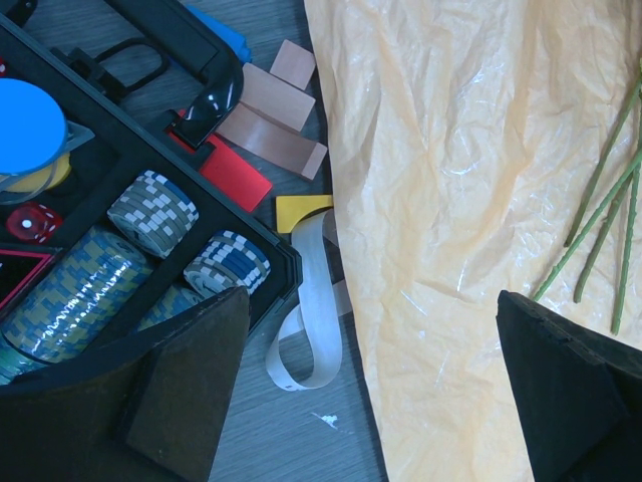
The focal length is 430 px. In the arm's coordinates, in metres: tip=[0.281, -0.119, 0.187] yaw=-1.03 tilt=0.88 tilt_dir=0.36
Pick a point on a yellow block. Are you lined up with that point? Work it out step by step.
Yellow block: at (295, 206)
Where the gripper would land, going straight down: (323, 267)
Error right in the image: about -0.019 m
Error up in the image: about 0.040 m
Image right, in the arm's axes = (cos(yaw), sin(yaw)) = (cos(-1.03), sin(-1.03)) = (0.515, -0.857)
Image up, in the arm's axes = (-sin(yaw), cos(yaw)) = (0.857, 0.515)
Move = error right * image right + error up * image up = -0.019 * (0.515, -0.857) + 0.040 * (0.857, 0.515) = (0.024, 0.037) m
Goal = tip + move = (0.281, -0.119) + (0.024, 0.037) = (0.305, -0.082) m
Distance to move = sqrt(0.024^2 + 0.037^2) = 0.044 m
Lined up (within 0.02 m)? 0.044 >= 0.02, so no
